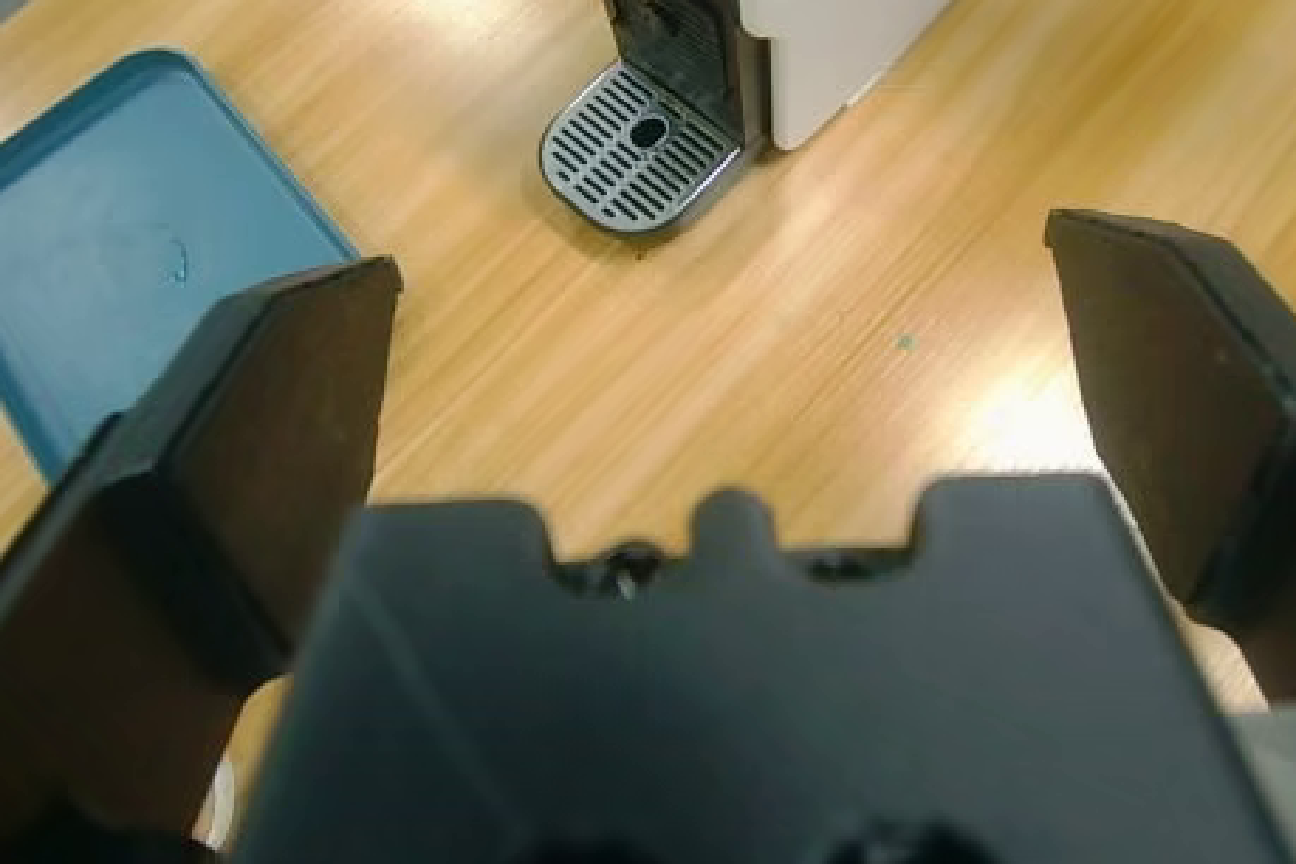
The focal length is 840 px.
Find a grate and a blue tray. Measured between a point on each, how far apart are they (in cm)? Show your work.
Grate: pixel (633, 159), depth ≈ 40.3 cm
Blue tray: pixel (88, 238), depth ≈ 43.2 cm
Offset across the image ≈ 28.7 cm
Depth offset = 43.2 - 40.3 = 2.9 cm
Distance = √(offset across the image² + depth offset²) = √(28.7² + 2.9²) = 28.8 cm
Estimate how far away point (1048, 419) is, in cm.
36.9
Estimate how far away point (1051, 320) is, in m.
0.384
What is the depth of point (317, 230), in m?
0.425
